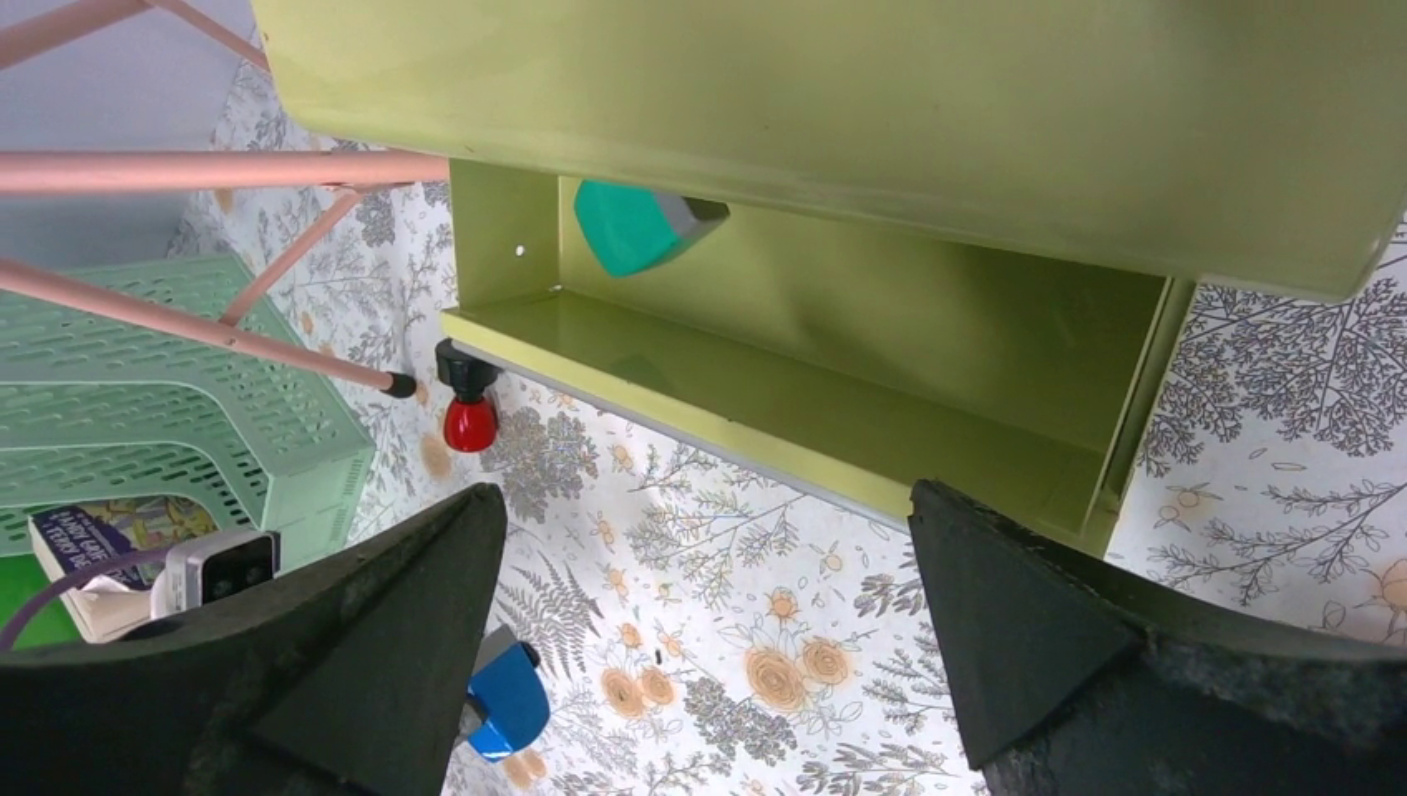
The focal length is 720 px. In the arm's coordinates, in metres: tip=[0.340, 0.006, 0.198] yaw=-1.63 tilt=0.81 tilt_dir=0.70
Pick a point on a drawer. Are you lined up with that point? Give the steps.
Drawer: pixel (871, 357)
Where the gripper would land if it went straight down: (912, 372)
Offset right in the picture: about -0.014 m
Offset up in the picture: about 0.003 m
Picture right, in the arm's axes = (cos(yaw), sin(yaw)) = (cos(-1.63), sin(-1.63)) = (-0.059, -0.998)
Picture up, in the arm's axes = (-sin(yaw), cos(yaw)) = (0.998, -0.059)
Move = offset right * picture right + offset up * picture up = -0.014 * (-0.059, -0.998) + 0.003 * (0.998, -0.059) = (0.004, 0.014) m
New position = tip + move = (0.340, 0.006) + (0.004, 0.014) = (0.344, 0.020) m
Length of the move = sqrt(0.004^2 + 0.014^2) = 0.015 m
Lined up (within 0.02 m)? 0.015 < 0.02, so yes
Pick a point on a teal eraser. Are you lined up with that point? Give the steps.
Teal eraser: pixel (642, 224)
Where the gripper would land if it went straight down: (912, 372)
Offset right in the picture: about -0.095 m
Offset up in the picture: about 0.045 m
Picture right, in the arm's axes = (cos(yaw), sin(yaw)) = (cos(-1.63), sin(-1.63)) = (-0.059, -0.998)
Picture up, in the arm's axes = (-sin(yaw), cos(yaw)) = (0.998, -0.059)
Move = offset right * picture right + offset up * picture up = -0.095 * (-0.059, -0.998) + 0.045 * (0.998, -0.059) = (0.051, 0.092) m
New position = tip + move = (0.340, 0.006) + (0.051, 0.092) = (0.391, 0.098) m
Length of the move = sqrt(0.051^2 + 0.092^2) = 0.105 m
Lined up (within 0.02 m)? 0.105 >= 0.02, so no
